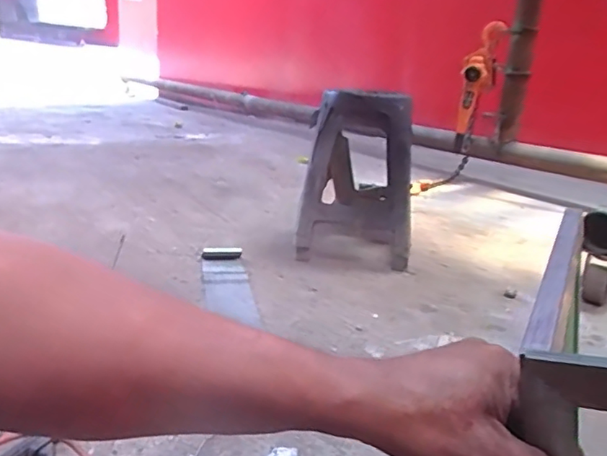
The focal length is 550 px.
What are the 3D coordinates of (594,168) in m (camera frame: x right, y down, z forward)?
(1.172, -0.240, 2.224)

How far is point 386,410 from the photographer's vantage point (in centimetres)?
29.1

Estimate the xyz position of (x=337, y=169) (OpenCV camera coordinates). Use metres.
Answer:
(0.112, -0.193, 1.840)

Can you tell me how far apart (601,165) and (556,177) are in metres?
0.21

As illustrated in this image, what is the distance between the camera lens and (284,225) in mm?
1828

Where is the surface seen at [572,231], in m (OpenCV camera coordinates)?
(0.333, 0.004, 0.685)

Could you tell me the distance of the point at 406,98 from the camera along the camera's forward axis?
1491mm

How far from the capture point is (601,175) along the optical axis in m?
2.18

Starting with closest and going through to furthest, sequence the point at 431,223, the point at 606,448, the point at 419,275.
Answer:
the point at 606,448
the point at 419,275
the point at 431,223

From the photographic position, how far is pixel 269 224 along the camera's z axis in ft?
6.13

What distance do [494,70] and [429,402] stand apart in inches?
93.18

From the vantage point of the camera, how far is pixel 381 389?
0.30m

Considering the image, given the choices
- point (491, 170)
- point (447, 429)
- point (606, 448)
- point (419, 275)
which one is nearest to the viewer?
point (447, 429)

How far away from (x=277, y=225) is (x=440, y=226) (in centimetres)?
66.0

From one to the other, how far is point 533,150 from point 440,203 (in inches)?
20.25

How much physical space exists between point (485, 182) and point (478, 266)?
1.27 m

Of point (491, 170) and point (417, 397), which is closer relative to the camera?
point (417, 397)

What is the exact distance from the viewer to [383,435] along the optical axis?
0.974 ft

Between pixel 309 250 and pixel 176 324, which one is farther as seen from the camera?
pixel 309 250

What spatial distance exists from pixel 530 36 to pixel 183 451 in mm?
2259

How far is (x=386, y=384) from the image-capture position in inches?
11.78

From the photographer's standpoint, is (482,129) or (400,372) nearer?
(400,372)

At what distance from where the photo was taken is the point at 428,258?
1.70 m
